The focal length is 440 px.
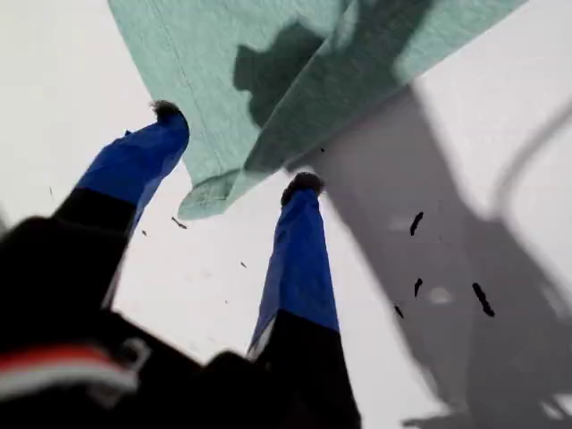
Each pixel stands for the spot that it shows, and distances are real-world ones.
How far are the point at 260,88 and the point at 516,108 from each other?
0.313 ft

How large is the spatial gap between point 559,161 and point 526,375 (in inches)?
3.50

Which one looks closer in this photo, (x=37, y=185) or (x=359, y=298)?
(x=359, y=298)

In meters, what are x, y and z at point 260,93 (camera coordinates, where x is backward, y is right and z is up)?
(-0.184, -0.010, 0.051)

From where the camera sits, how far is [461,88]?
0.142 metres

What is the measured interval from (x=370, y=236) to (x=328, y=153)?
0.130 feet

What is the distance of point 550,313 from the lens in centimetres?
15.9

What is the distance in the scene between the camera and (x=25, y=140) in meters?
0.286

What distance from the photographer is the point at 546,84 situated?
0.429 ft

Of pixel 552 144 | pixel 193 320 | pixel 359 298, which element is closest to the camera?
pixel 552 144

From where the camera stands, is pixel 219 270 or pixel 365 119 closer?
pixel 365 119

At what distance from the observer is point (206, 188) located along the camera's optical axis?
0.727 feet

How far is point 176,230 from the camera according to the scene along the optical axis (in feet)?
0.821

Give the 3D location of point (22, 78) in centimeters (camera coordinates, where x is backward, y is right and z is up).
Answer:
(-25.5, -15.0, 7.9)

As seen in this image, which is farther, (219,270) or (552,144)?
(219,270)

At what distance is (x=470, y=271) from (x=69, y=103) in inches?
8.79

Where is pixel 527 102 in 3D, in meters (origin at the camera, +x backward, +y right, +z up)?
(-0.135, 0.075, 0.035)

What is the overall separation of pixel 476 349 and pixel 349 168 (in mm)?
91

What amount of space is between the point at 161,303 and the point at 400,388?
0.531 ft

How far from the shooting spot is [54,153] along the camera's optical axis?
0.278m

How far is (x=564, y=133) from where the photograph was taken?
13.4cm

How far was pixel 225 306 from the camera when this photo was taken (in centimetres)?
26.1

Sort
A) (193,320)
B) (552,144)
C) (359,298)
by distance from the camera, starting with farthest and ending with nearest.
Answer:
1. (193,320)
2. (359,298)
3. (552,144)
